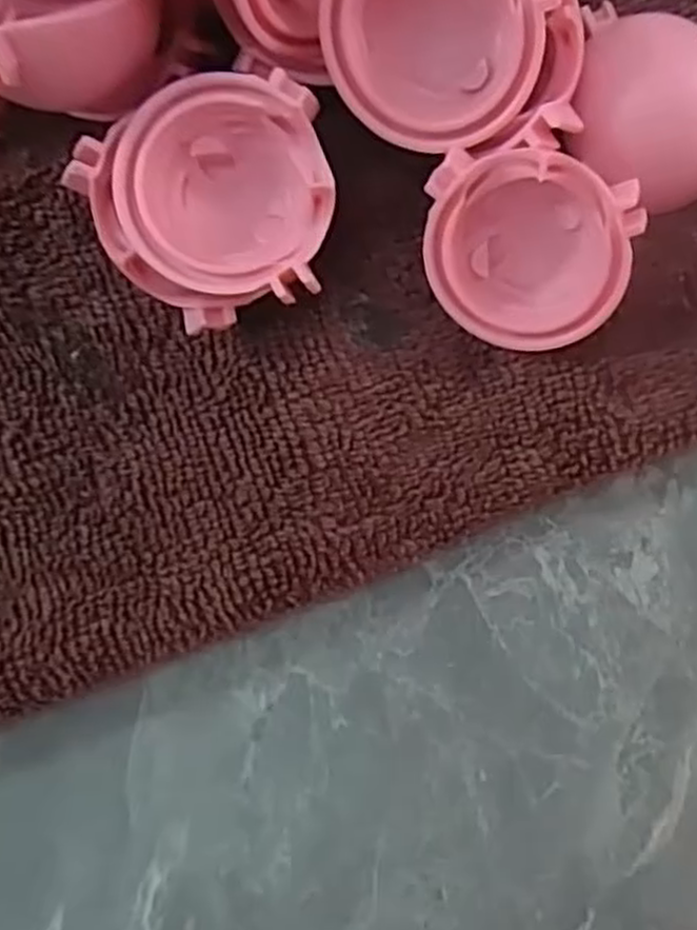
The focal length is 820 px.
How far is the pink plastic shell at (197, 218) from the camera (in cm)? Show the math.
Edge pixels: (61, 180), (336, 182)
Real size ~ 4.0 cm
Apparent size = sqrt((336 - 61)**2 + (182 - 180)**2) = 275 px
Depth = focal length * real size / apparent size = 820 * 4.0 / 275 = 11.9 cm
